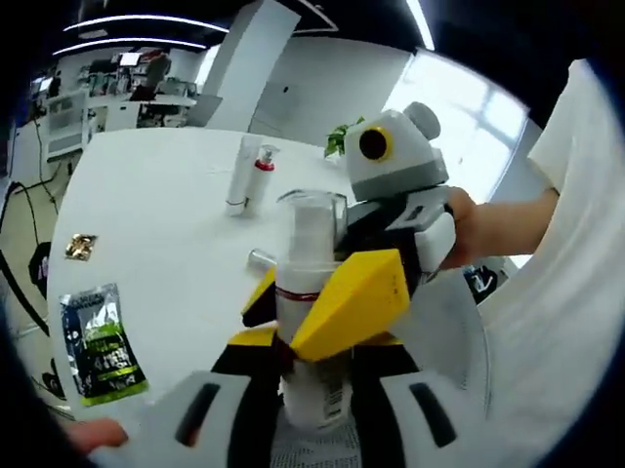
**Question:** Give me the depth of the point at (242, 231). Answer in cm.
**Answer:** 41.4 cm

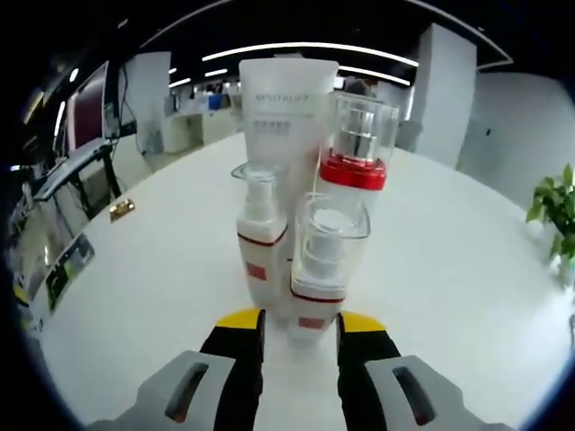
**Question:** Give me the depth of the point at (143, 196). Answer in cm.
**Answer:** 29.9 cm

